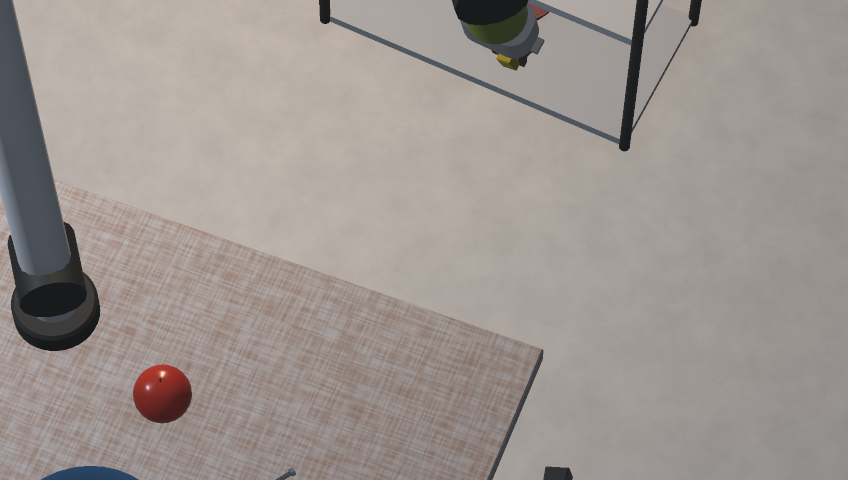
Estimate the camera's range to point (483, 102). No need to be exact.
About 4.6 metres
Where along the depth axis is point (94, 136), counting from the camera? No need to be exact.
About 4.6 metres
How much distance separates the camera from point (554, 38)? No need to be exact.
About 4.7 metres
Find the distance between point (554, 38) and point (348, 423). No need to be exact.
About 1.4 metres
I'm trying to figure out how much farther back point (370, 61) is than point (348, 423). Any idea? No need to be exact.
About 1.3 metres
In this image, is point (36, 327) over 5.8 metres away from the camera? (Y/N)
N
